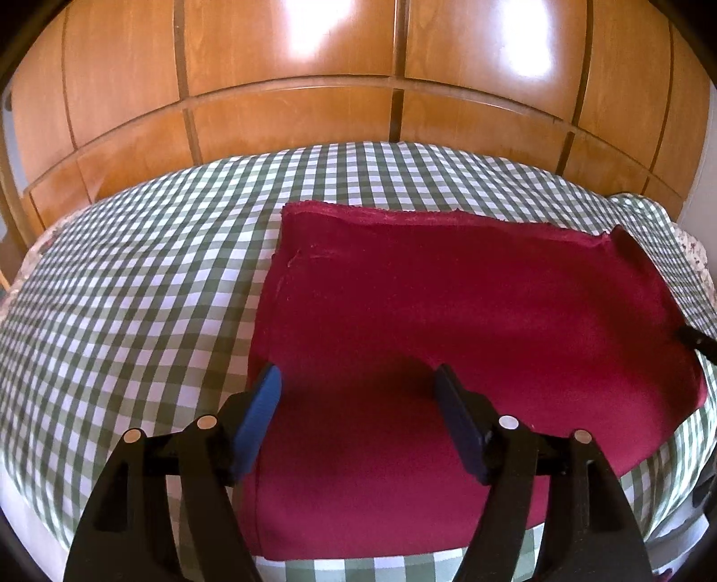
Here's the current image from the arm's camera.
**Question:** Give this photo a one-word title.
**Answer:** Cloth

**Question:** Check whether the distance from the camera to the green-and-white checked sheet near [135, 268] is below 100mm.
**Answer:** no

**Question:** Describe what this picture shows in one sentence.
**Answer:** A dark red cloth lies on a green-and-white checked sheet in front of a wooden panel, with two black grippers with blue pads reaching in from the bottom.

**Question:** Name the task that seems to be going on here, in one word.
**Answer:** Folding

